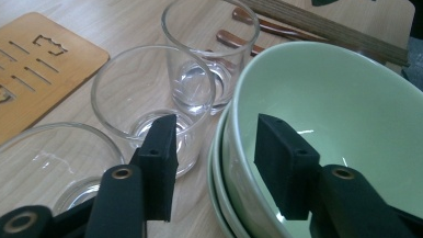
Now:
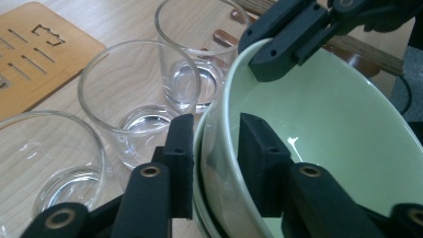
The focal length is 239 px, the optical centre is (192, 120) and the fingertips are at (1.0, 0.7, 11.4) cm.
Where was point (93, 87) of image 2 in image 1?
[101, 94]
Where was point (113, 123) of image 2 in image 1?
[124, 129]
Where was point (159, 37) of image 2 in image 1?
[165, 41]
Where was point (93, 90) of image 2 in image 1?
[101, 97]
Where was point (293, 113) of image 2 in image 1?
[311, 112]
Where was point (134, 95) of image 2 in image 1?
[142, 101]
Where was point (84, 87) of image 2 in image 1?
[97, 92]
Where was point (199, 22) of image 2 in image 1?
[202, 23]
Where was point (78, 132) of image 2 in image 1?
[91, 139]
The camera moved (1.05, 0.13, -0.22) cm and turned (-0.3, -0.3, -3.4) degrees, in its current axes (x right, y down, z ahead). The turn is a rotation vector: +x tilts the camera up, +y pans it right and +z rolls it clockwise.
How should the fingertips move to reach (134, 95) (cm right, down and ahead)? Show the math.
Match in image 1: (142, 101)
Lens distortion: small
Corrected for the turn = (142, 101) rotated by (0.3, 0.3, 3.4) degrees = (145, 97)
Parallax in x = 145 − 134 = 11 px
Pixels from centre = 145 − 192 = -47 px
Depth = (focal length × move right − pixels from centre × move ahead) / parallax = (239 × 1.05 − (-47) × (-0.22)) / 11 = (250.95 − 10.34) / 11 = 240.61 / 11 = 21.9 cm
Right of the camera = (x − centre x) × depth / focal length = (134 − 192) × 21.9 / 239 = -5.3 cm
Down from the camera = (y − centre y) × depth / focal length = (95 − 120) × 21.9 / 239 = -2.3 cm
From the fingertips = (right, down, depth) − fingertips = (-5.3, -2.3, 21.9) − (1.0, 0.7, 11.4) = (-6.3, -3.0, 10.5) cm
Is that point where the fingertips would close? no
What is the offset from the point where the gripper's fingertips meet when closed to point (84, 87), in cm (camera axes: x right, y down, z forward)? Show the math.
Match in image 1: (97, 92)
Lens distortion: small
Corrected for the turn = (97, 92) rotated by (0.3, 0.3, 3.4) degrees = (100, 85)
Parallax in x = 100 − 84 = 16 px
Pixels from centre = 100 − 192 = -92 px
Depth = (focal length × move right − pixels from centre × move ahead) / parallax = (239 × 1.05 − (-92) × (-0.22)) / 16 = (250.95 − 20.24) / 16 = 230.71 / 16 = 14.4 cm
Right of the camera = (x − centre x) × depth / focal length = (84 − 192) × 14.4 / 239 = -6.5 cm
Down from the camera = (y − centre y) × depth / focal length = (87 − 120) × 14.4 / 239 = -2.0 cm
From the fingertips = (right, down, depth) − fingertips = (-6.5, -2.0, 14.4) − (1.0, 0.7, 11.4) = (-7.5, -2.7, 3.0) cm
Is that point where the fingertips would close? no
